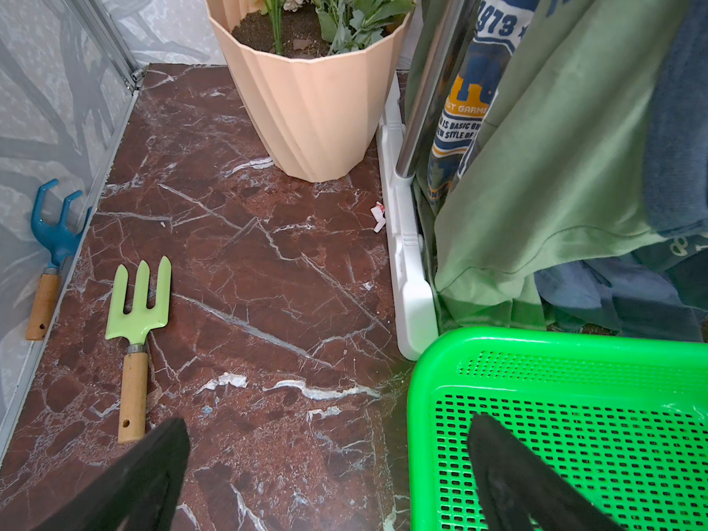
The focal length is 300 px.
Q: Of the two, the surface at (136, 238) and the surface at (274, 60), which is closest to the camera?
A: surface at (274, 60)
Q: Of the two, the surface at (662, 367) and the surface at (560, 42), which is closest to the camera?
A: surface at (560, 42)
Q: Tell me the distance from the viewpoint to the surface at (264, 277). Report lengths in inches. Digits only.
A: 14.2
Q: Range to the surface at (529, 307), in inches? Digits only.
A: 13.0
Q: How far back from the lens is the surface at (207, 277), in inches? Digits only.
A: 13.9
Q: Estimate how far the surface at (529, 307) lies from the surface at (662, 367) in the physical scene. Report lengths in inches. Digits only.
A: 4.0
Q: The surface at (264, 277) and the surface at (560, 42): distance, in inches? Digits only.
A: 12.5
